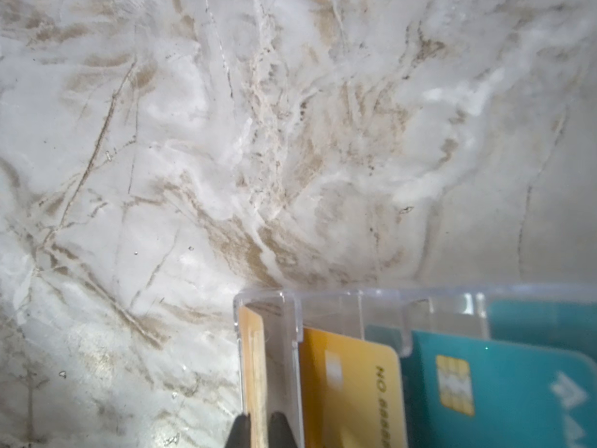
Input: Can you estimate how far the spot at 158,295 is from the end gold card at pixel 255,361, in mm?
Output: 56
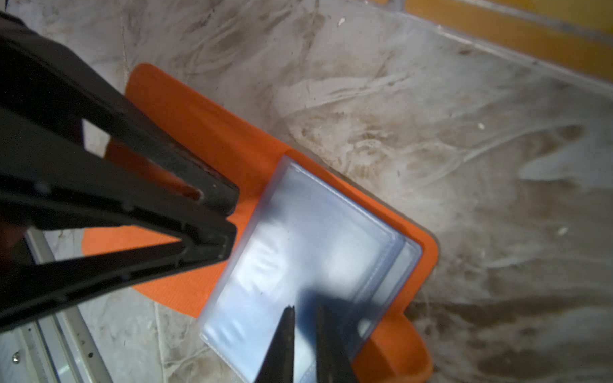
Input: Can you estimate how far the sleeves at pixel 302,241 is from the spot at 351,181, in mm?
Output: 33
